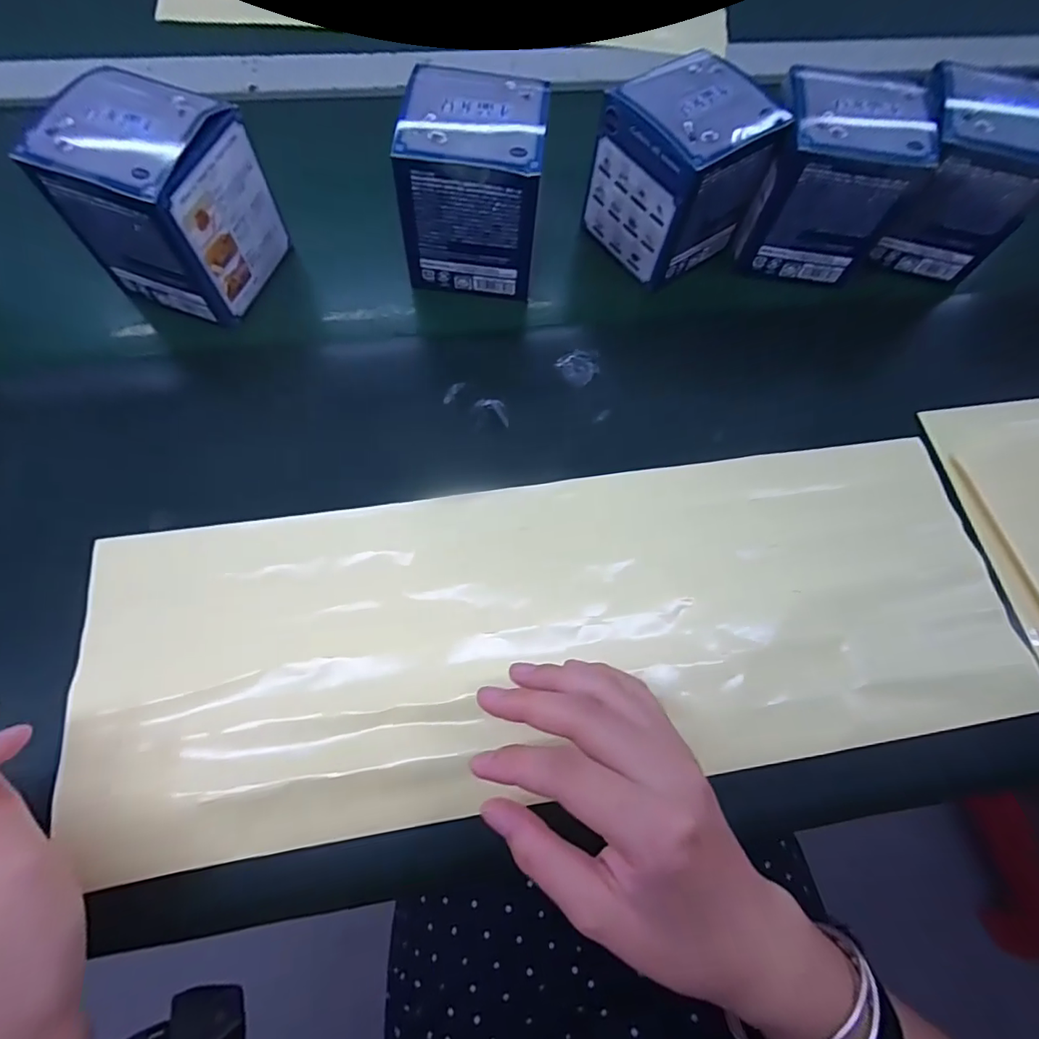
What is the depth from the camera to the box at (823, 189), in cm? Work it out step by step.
Opposite edges: (876, 77), (809, 283)
True size across the view ≈ 14.2 cm
Size in pixels = sqrt((876 - 809)^2 + (283 - 77)^2) = 217 px
Focal length ≈ 540 px
Depth = focal length * true size / size in pixels = 540 * 14.2 / 217 = 35.3 cm
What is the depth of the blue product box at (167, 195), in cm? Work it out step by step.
Opposite edges: (68, 84), (252, 305)
True size across the view ≈ 16.4 cm
Size in pixels = sqrt((252 - 68)^2 + (305 - 84)^2) = 288 px
Depth = focal length * true size / size in pixels = 540 * 16.4 / 288 = 30.8 cm
